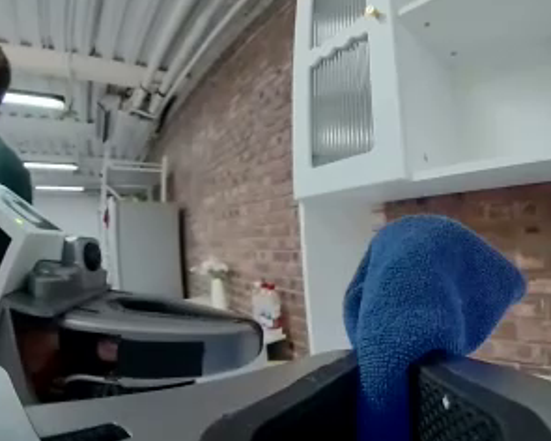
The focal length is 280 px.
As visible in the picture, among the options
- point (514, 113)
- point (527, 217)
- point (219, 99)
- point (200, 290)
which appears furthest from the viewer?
point (200, 290)

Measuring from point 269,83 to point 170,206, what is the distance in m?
1.517

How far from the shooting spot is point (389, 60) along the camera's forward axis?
0.402m

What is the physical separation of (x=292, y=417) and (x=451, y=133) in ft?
1.933

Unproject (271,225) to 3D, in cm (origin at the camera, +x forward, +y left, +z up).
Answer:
(134.2, 1.9, -2.1)

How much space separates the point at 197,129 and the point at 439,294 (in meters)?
2.534

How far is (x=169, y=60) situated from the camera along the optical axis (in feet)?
7.440

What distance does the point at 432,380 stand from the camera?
0.226 ft

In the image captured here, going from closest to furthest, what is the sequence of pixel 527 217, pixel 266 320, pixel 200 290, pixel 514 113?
pixel 514 113, pixel 527 217, pixel 266 320, pixel 200 290

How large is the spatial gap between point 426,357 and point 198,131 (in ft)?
8.104

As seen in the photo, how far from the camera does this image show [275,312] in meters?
1.222

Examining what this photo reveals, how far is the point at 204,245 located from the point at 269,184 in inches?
39.44

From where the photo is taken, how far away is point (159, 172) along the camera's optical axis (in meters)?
3.124

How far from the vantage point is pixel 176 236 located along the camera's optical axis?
8.241ft

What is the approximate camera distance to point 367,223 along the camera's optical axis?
72.9 cm

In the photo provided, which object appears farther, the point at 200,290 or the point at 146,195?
the point at 146,195

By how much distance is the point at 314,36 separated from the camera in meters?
0.586

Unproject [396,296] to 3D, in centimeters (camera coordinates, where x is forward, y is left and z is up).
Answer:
(9.1, -4.1, -2.8)

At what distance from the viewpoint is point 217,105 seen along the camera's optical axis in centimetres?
200.0

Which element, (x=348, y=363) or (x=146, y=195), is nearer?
(x=348, y=363)

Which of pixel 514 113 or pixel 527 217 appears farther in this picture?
pixel 527 217

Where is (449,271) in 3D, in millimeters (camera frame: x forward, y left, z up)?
(92, -64, -21)

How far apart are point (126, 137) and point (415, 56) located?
14.300ft
